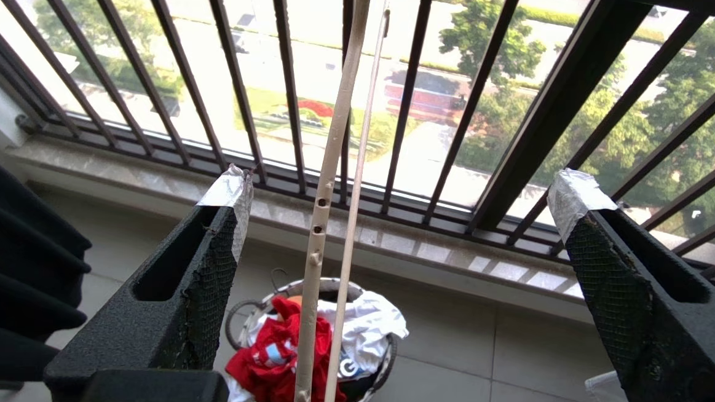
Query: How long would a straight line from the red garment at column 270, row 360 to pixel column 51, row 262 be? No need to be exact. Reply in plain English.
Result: They're about 18 inches apart.
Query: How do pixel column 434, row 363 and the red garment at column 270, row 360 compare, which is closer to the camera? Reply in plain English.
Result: The red garment at column 270, row 360 is the nearer one.
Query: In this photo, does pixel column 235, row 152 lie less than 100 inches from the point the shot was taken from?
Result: Yes.
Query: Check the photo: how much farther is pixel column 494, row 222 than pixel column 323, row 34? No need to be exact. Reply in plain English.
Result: Around 15 inches, I think.
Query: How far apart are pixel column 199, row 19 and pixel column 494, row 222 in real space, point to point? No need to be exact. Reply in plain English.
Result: Roughly 35 inches in a straight line.
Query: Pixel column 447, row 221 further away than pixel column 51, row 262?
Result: Yes.
